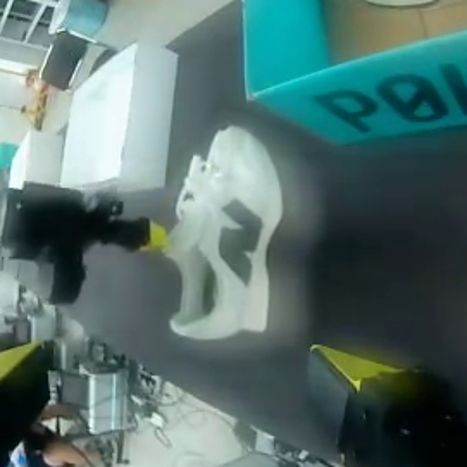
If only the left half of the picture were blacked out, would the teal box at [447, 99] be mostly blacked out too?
no
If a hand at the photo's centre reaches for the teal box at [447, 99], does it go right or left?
right
